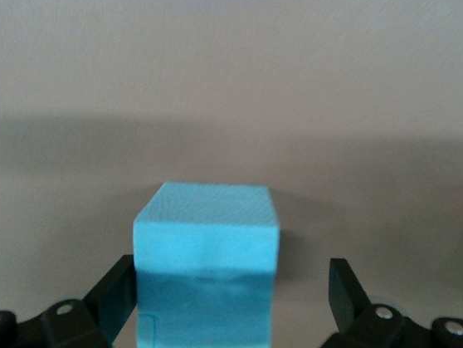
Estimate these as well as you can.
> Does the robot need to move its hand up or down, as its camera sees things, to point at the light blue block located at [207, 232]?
Up
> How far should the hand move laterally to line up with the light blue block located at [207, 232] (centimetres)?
Left 0.8 cm
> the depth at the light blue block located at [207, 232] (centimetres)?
12.4 cm
